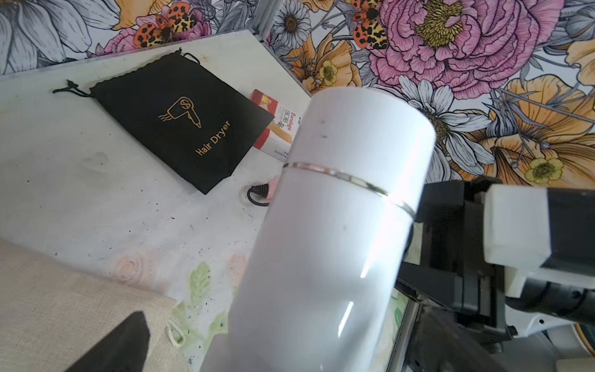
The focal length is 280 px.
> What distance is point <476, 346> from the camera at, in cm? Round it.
8 cm.
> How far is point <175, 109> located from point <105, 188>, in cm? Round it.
18 cm.
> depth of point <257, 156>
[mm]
553 mm.
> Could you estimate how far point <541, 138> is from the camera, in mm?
599 mm.
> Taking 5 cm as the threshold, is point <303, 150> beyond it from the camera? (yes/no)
Yes.
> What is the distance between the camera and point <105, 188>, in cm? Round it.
38 cm.
